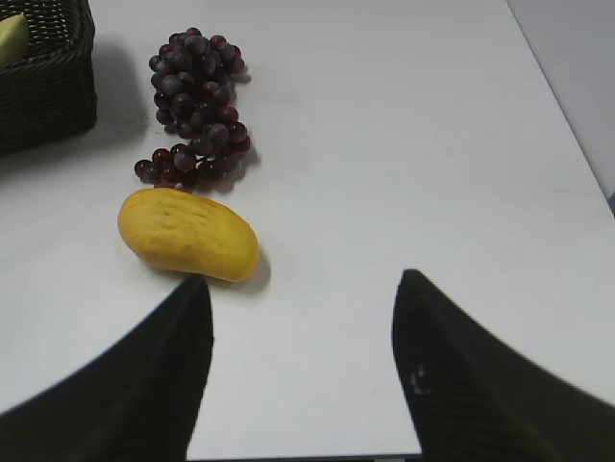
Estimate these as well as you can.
**How far from the camera would you say the mango at (186, 234) is? Give it in centimeters. A rough figure will do. Format: JSON**
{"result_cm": 33}

**Does the gap between the lens and pixel (588, 169) exceed 57 cm? Format: JSON**
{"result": false}

**Estimate the camera's range to the basket wall at (49, 90). Give it in centimeters. A rough figure will do. Format: JSON**
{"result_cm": 41}

**the camera and pixel (277, 142) more than 60 cm apart? Format: JSON**
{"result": false}

**Say whether pixel (313, 419) is located less than 50 cm from the camera that shot this. Format: JSON**
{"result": true}

**Tell which is farther away: pixel (366, 302) or pixel (128, 192). Format: JSON**
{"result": "pixel (128, 192)"}

**Depth of pixel (267, 184) from the viewer? Give it in centimeters. A rough figure will do. Format: JSON**
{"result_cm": 43}

